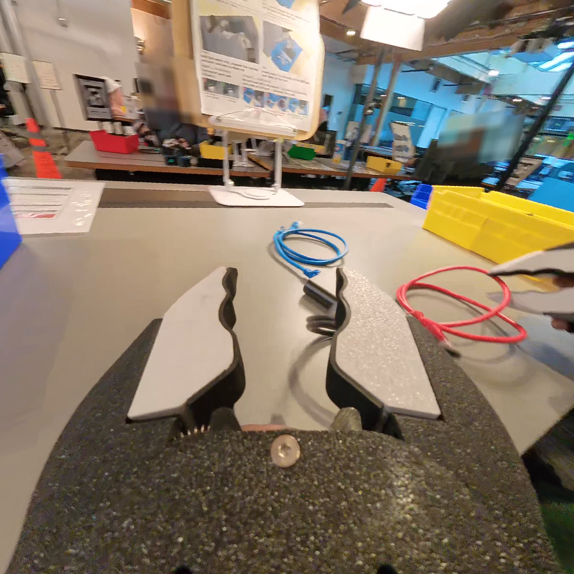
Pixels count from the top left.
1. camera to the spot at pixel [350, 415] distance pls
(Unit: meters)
0.059 m
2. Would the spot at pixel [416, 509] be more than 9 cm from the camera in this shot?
nope
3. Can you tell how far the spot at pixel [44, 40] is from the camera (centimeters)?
474.0 cm
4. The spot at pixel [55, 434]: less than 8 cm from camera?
nope
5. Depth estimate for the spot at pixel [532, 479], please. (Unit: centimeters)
27.2 cm
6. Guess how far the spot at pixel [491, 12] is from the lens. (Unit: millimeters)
4683 mm
